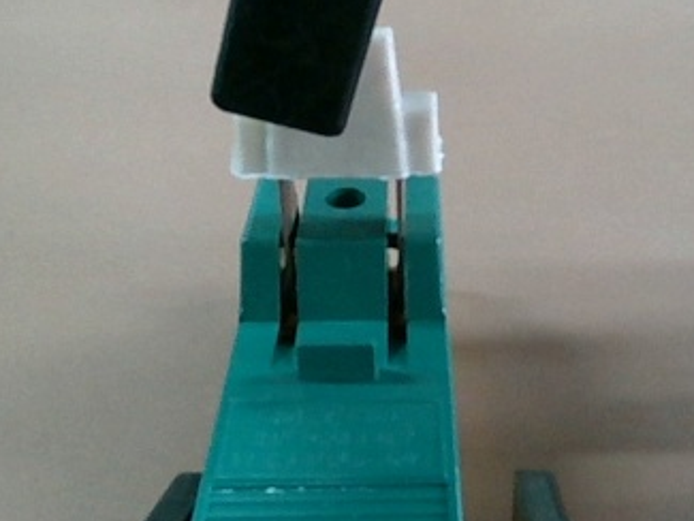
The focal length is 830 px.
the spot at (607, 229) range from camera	10in
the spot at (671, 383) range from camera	8in
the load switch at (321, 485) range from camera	5in
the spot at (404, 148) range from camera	7in
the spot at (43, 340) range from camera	9in
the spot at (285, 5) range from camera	6in
